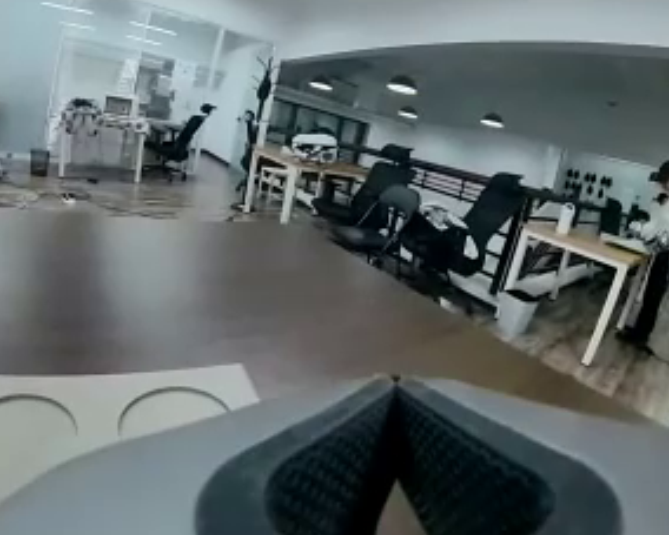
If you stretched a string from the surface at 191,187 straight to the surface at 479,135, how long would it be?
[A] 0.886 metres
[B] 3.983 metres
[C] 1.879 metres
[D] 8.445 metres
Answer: B
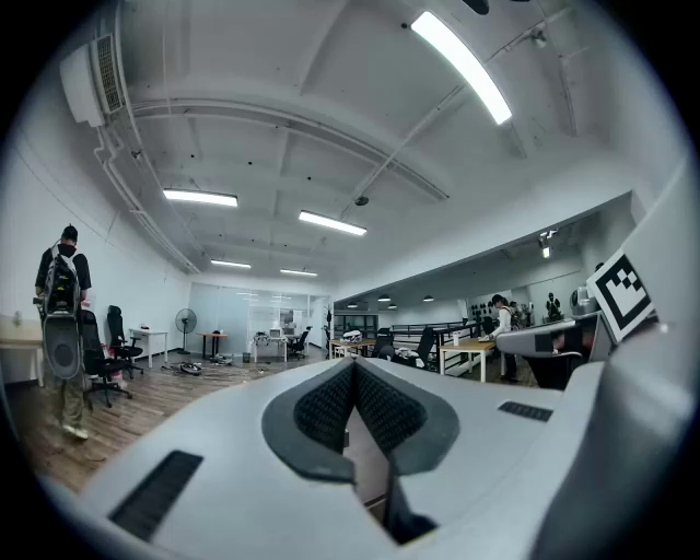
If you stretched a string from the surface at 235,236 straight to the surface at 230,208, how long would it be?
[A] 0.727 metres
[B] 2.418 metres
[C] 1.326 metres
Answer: C
